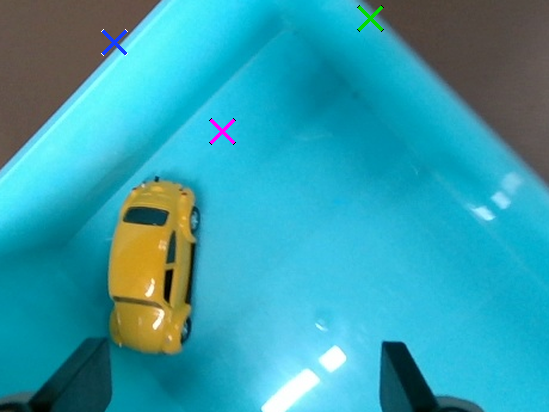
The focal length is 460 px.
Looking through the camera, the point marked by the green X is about 0.18 meters away.
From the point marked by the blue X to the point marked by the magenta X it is 0.10 meters.
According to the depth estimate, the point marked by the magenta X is 0.29 meters from the camera.
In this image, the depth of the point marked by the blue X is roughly 0.30 meters.
